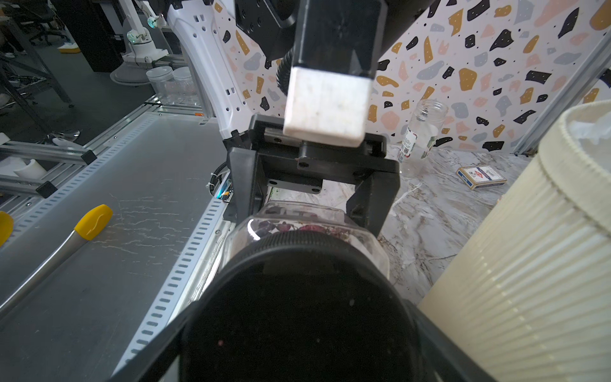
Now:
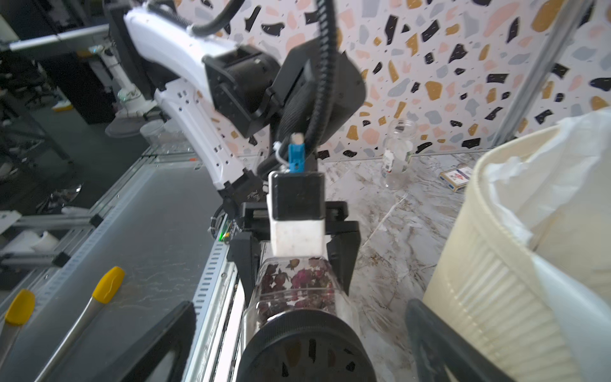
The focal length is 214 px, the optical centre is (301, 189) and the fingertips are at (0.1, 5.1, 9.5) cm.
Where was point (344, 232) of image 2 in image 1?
[379, 171]
